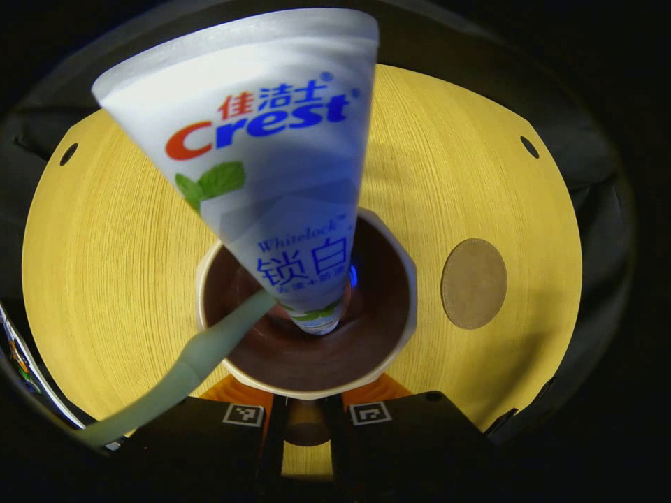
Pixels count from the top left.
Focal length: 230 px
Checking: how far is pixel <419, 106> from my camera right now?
about 28.4 centimetres
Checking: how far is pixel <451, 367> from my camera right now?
about 24.9 centimetres
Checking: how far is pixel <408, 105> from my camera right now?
about 28.1 centimetres
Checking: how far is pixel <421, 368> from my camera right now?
about 24.2 centimetres
